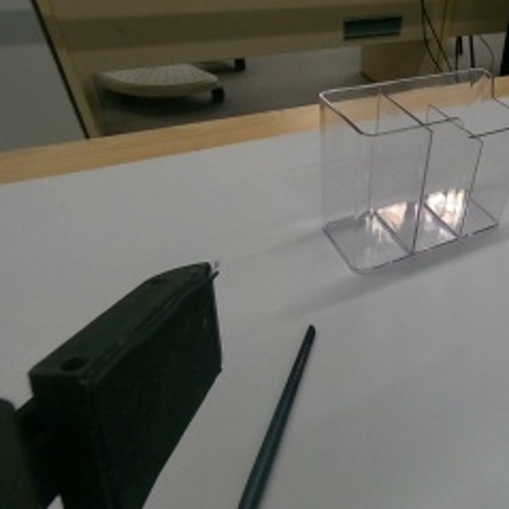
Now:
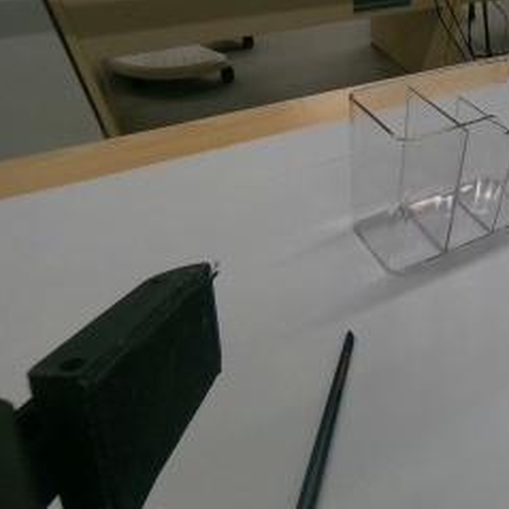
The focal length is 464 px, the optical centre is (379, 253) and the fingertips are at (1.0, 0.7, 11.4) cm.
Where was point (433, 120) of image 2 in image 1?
[399, 120]
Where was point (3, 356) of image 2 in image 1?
out of view
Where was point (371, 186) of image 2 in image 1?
[341, 189]
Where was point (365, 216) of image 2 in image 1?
[335, 218]
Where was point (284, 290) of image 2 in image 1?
[249, 285]
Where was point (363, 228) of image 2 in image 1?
[332, 230]
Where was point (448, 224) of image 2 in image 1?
[414, 227]
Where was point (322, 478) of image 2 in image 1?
[270, 472]
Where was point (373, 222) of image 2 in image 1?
[344, 224]
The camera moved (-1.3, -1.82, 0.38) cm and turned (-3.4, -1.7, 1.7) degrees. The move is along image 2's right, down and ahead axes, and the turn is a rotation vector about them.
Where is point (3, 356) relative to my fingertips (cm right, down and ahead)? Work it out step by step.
Same point in image 1: out of view, so can't triangulate
Depth by eye ≈ 25.2 cm
Right of the camera ≈ -20.7 cm
Down from the camera ≈ 5.7 cm
Offset = (right, down, depth) − fingertips = (-20.7, 5.7, 25.2) − (1.0, 0.7, 11.4) = (-21.7, 5.0, 13.8) cm
If I closed now, would that point be between the fingertips? no
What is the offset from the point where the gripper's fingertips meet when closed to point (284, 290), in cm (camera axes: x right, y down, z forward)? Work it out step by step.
Same point in image 1: (249, 285)
Lens distortion: small
Without the rotation = (249, 285) rotated by (3.4, 1.7, -1.7) degrees = (265, 261)
Shift in y = 261 − 290 = -29 px
Pixels from centre = 261 − 253 = 8 px
Depth = (focal length × move down − pixels from centre × move ahead) ÷ shift = (464 × (-1.82) − 8 × 0.38) ÷ (-29) = (-844.48 − 3.04) ÷ (-29) = -847.52 ÷ (-29) = 29.2 cm
Right of the camera = (x − centre x) × depth ÷ focal length = (284 − 379) × 29.2 ÷ 464 = -6.0 cm
Down from the camera = (y − centre y) × depth ÷ focal length = (290 − 253) × 29.2 ÷ 464 = 2.3 cm
Offset = (right, down, depth) − fingertips = (-6.0, 2.3, 29.2) − (1.0, 0.7, 11.4) = (-7.0, 1.6, 17.8) cm
If I closed now, would that point be between the fingertips? no
